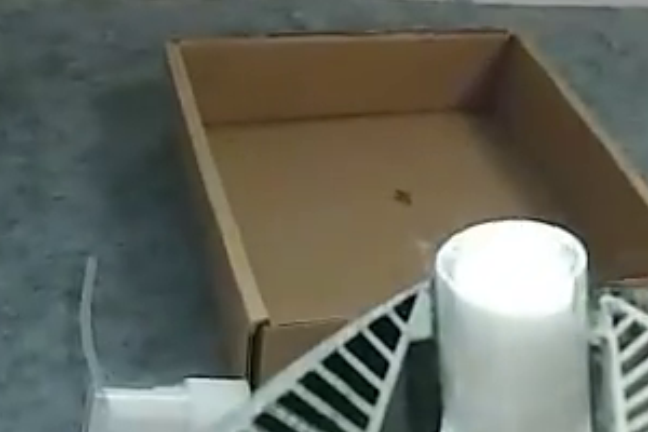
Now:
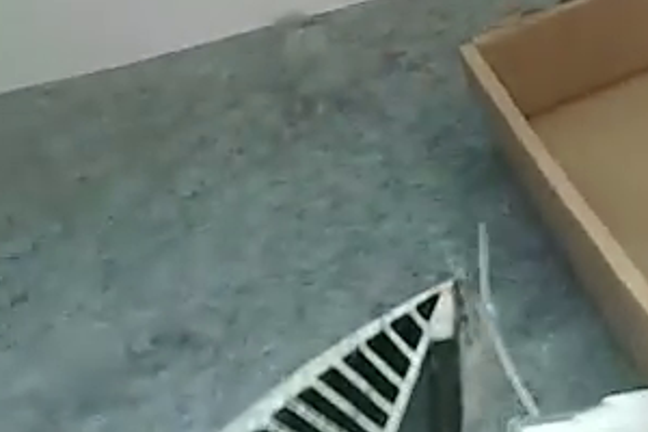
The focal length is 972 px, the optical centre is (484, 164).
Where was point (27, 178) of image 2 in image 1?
out of view
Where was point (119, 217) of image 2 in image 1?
out of view
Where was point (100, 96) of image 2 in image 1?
out of view
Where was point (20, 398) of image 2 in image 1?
out of view
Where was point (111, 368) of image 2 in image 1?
out of view
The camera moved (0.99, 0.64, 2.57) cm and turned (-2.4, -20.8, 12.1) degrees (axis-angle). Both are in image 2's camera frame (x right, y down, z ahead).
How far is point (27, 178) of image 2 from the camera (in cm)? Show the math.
Same point in image 1: out of view, so can't triangulate
Depth ≈ 41.1 cm
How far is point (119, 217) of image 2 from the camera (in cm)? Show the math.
Same point in image 1: out of view, so can't triangulate
Depth ≈ 37.8 cm
